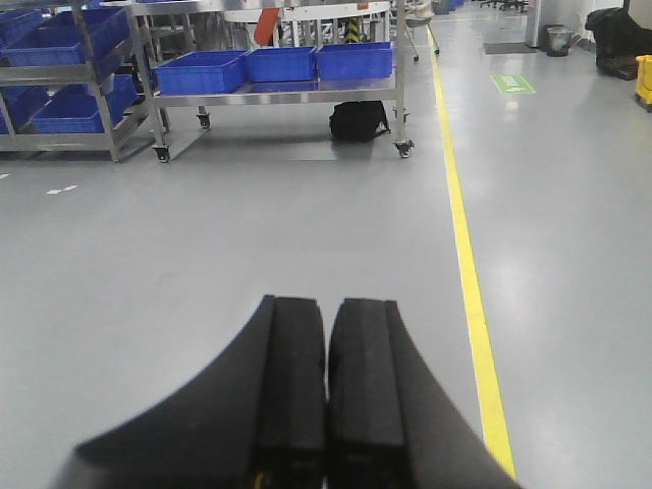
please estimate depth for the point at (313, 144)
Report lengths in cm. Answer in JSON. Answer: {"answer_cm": 304.5}
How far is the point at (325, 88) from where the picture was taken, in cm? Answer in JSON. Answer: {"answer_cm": 278.8}
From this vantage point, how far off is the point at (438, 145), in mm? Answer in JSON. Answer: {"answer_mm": 2901}
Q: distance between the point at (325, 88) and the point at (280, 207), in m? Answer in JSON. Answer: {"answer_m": 0.870}
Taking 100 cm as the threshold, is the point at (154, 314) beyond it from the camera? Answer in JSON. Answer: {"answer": true}
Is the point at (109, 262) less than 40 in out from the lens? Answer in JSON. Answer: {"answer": false}
